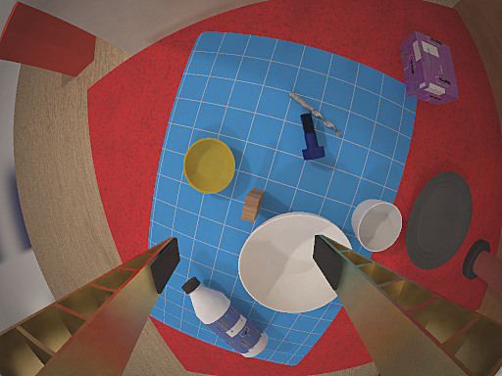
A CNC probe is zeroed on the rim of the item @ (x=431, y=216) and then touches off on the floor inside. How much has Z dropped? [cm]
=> 1.1
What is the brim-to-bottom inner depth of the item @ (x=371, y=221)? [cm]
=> 3.8
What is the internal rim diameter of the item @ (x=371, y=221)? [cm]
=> 6.4
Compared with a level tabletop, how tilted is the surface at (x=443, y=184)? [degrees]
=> 23
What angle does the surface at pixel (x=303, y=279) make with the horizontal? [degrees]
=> 38
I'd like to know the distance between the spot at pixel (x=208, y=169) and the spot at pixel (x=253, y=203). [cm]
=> 9.6
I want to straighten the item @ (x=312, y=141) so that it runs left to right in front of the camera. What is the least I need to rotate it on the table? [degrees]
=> 78
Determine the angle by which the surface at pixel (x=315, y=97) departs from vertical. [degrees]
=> 90
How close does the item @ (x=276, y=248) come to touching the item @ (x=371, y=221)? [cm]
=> 1.6
